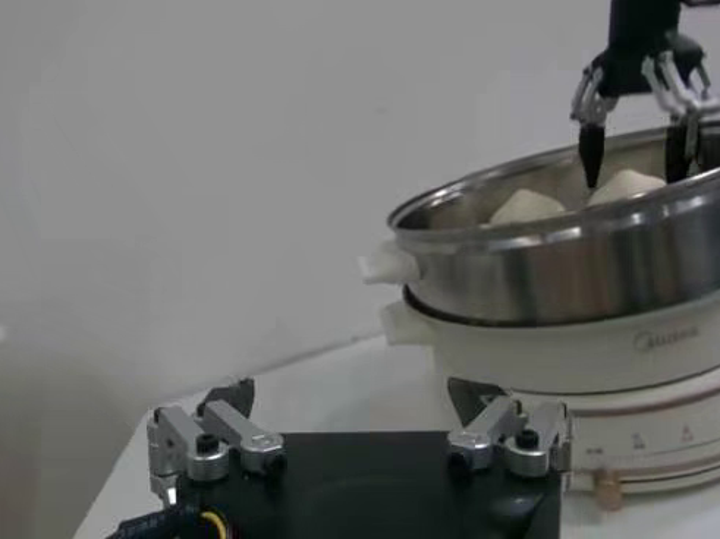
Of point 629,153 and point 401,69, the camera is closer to point 629,153.
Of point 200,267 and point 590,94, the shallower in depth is point 590,94.
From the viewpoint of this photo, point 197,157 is 0.666 m away.
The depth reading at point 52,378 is 0.712 m.
